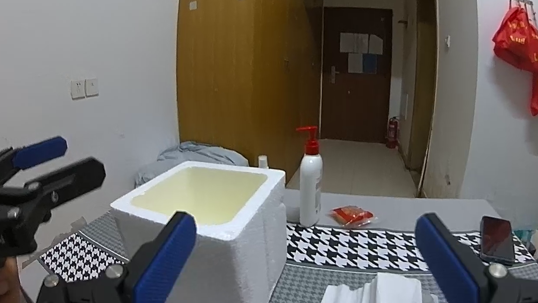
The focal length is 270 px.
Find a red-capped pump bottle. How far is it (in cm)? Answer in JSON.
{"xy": [311, 185], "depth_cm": 49.7}
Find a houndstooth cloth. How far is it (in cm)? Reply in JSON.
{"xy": [348, 250], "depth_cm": 44.4}
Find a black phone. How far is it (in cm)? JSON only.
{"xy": [496, 238], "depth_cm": 40.6}
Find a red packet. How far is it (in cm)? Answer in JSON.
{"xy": [352, 215], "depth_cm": 51.9}
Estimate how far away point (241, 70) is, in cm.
154.6
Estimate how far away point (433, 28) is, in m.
2.365
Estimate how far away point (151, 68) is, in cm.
139.7
